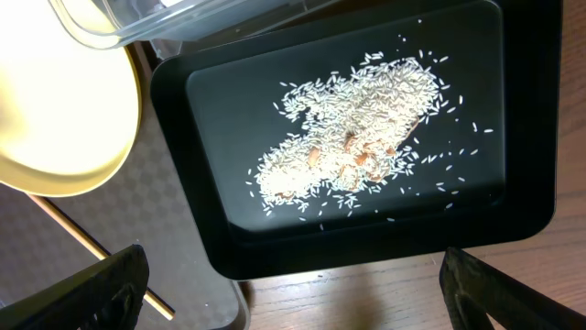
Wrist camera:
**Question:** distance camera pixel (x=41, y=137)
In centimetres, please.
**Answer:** 27.0 cm

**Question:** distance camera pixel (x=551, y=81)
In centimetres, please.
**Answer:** 20.0 cm

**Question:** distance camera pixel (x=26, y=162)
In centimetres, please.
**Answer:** 27.9 cm

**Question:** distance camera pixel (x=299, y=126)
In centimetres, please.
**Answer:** 24.7 cm

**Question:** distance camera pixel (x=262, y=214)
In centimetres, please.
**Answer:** 27.7 cm

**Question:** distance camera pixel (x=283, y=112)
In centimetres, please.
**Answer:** 24.6 cm

